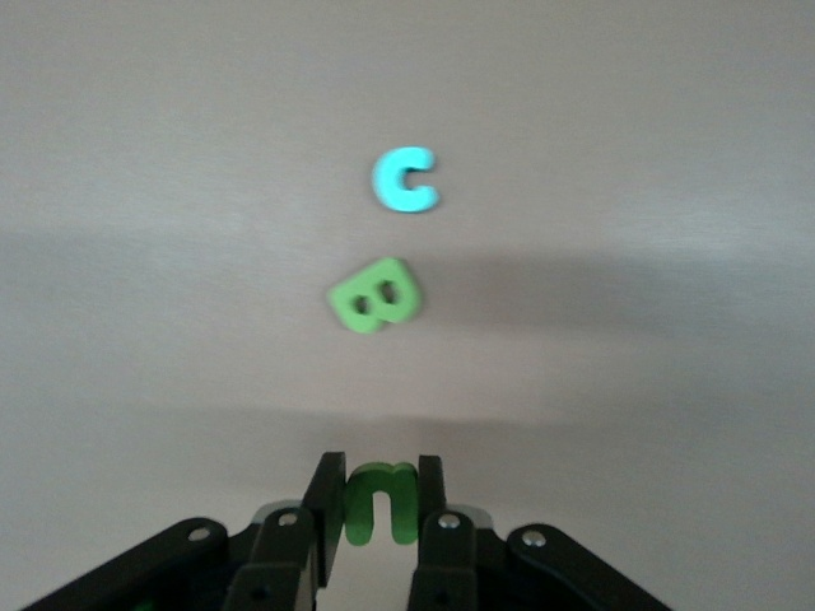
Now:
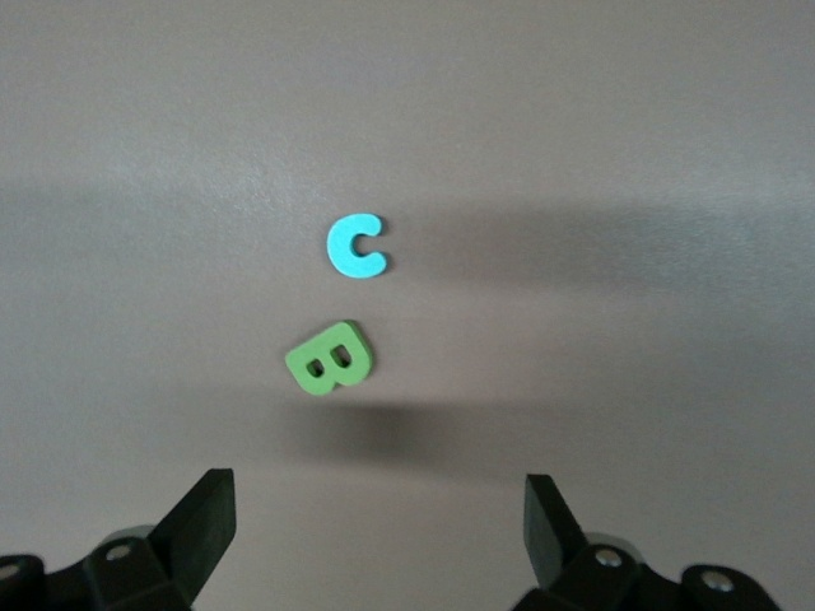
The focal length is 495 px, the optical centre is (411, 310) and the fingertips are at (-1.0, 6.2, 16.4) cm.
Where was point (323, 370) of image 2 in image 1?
[368, 307]
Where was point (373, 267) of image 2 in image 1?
[423, 199]
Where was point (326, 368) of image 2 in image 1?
[371, 305]
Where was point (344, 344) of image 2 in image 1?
[390, 280]
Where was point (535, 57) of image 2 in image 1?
out of view
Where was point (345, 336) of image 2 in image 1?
[392, 272]
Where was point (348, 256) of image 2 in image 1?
[395, 189]
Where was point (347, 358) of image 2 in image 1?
[392, 294]
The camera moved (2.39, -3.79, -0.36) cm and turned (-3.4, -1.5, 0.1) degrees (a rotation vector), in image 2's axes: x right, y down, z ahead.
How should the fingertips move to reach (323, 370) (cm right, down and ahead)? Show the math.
Same point in image 1: (368, 307)
Lens distortion: small
Corrected for the turn = (368, 307) rotated by (3.4, 1.5, -0.1) degrees = (381, 278)
Parallax in y = 278 - 370 = -92 px
Pixels from centre = 278 - 310 = -32 px
Depth = (focal length * move down - pixels from centre * move ahead) / parallax = (495 * (-3.79) - (-32) * (-0.36)) / (-92) = (-1876.05 - 11.52) / (-92) = -1887.57 / (-92) = 20.5 cm
Right of the camera = (x - centre x) * depth / focal length = (323 - 411) * 20.5 / 495 = -3.6 cm
Down from the camera = (y - centre y) * depth / focal length = (370 - 310) * 20.5 / 495 = 2.5 cm
From the fingertips = (right, down, depth) - fingertips = (-3.6, 2.5, 20.5) - (-1.0, 6.2, 16.4) = (-2.6, -3.7, 4.1) cm
Between the fingers? no
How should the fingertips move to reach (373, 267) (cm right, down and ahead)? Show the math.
Same point in image 1: (423, 199)
Lens distortion: small
Corrected for the turn = (423, 199) rotated by (3.4, 1.5, -0.1) degrees = (436, 168)
Parallax in y = 168 - 267 = -99 px
Pixels from centre = 168 - 310 = -142 px
Depth = (focal length * move down - pixels from centre * move ahead) / parallax = (495 * (-3.79) - (-142) * (-0.36)) / (-99) = (-1876.05 - 51.12) / (-99) = -1927.17 / (-99) = 19.5 cm
Right of the camera = (x - centre x) * depth / focal length = (373 - 411) * 19.5 / 495 = -1.5 cm
Down from the camera = (y - centre y) * depth / focal length = (267 - 310) * 19.5 / 495 = -1.7 cm
From the fingertips = (right, down, depth) - fingertips = (-1.5, -1.7, 19.5) - (-1.0, 6.2, 16.4) = (-0.5, -7.9, 3.1) cm
Between the fingers? no
